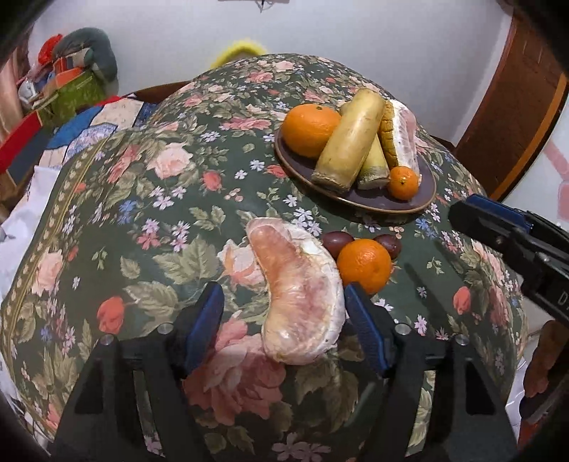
Query: From this photo, how wide is the peeled pomelo segment at [305, 320], in inches? Reply in plain English.
Result: Close to 1.6 inches.
Query: camera to the peeled pomelo segment at [305, 320] distance pls
Answer in inches. Reply in plain English.
Result: The peeled pomelo segment at [305, 320] sits about 4.0 inches away.
Query: The peeled pomelo segment at [305, 320] from the plate at [378, 199], distance, in inches? Reply in plain English.
Result: It's about 5.7 inches.
